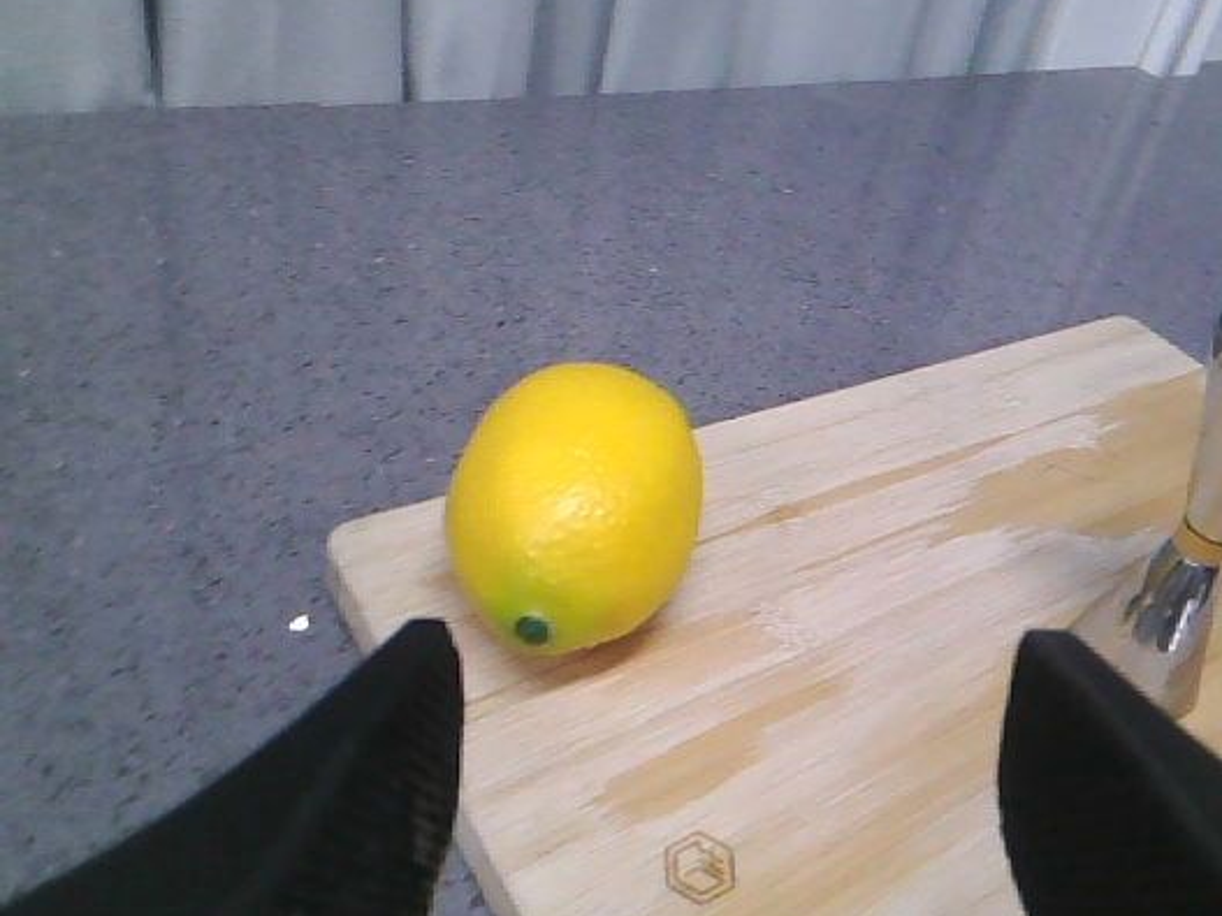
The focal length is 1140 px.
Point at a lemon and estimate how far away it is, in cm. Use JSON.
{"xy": [573, 492], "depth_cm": 27.6}
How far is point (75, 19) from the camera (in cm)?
50.9
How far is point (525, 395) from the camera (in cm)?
29.9
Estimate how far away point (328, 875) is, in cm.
7.8
